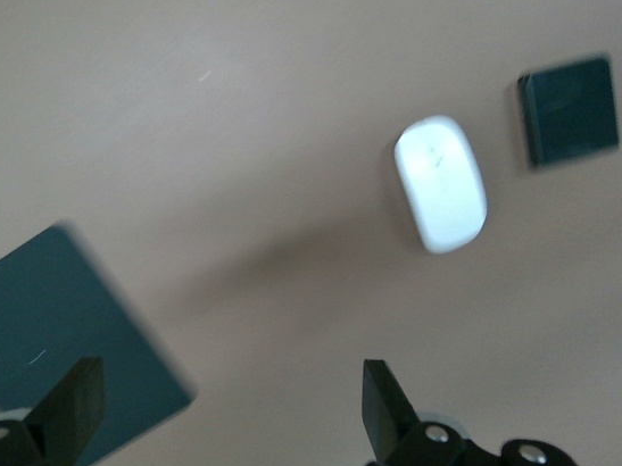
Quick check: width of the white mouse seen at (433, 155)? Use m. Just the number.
0.06
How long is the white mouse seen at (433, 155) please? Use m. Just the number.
0.12
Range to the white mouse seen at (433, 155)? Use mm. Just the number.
365
